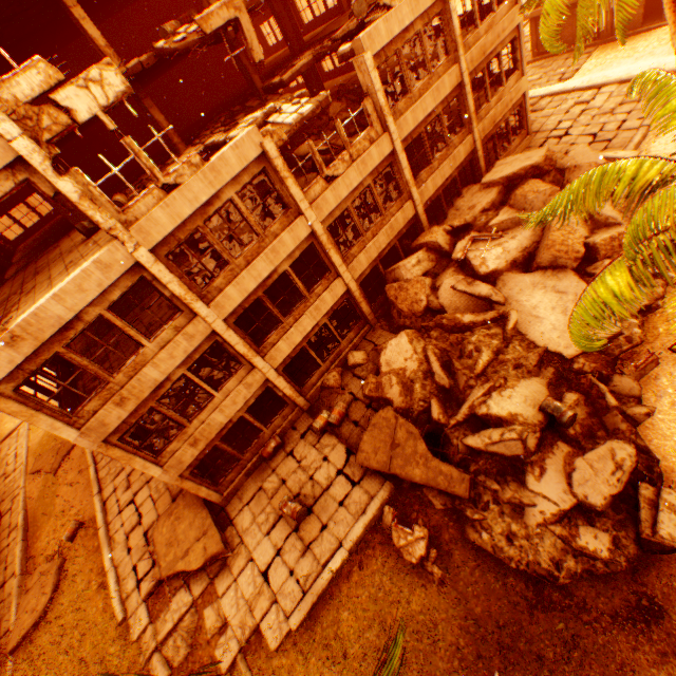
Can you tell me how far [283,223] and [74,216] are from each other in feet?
36.7

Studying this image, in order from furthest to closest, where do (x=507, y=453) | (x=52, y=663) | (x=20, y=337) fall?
(x=52, y=663) → (x=507, y=453) → (x=20, y=337)

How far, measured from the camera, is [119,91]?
8.05m

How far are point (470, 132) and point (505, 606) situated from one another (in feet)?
61.3

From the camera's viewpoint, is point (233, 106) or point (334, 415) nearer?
point (334, 415)

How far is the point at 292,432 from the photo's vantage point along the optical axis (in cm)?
1447

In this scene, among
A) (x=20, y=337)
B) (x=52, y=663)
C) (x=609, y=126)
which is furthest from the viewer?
(x=609, y=126)

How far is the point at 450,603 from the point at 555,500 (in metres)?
3.95

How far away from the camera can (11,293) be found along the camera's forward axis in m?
12.3

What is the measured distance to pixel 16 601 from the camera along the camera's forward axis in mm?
16297

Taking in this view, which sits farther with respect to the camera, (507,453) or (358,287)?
(358,287)

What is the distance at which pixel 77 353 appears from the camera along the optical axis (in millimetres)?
9164

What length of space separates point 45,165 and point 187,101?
58.3 feet

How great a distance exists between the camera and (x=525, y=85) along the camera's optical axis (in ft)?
58.5

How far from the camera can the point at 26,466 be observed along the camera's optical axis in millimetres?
24422

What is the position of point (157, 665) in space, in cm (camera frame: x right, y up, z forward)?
(-599, -1091, 1124)

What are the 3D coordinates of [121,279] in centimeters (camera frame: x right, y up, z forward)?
(-590, 160, 923)

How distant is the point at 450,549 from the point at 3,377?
41.4ft

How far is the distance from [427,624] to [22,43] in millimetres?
24744

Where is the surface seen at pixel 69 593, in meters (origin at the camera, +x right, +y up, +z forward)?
(-11.57, -10.98, 14.55)

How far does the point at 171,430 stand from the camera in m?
12.9

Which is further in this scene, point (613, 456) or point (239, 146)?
point (239, 146)

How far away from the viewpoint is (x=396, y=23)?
1197 cm
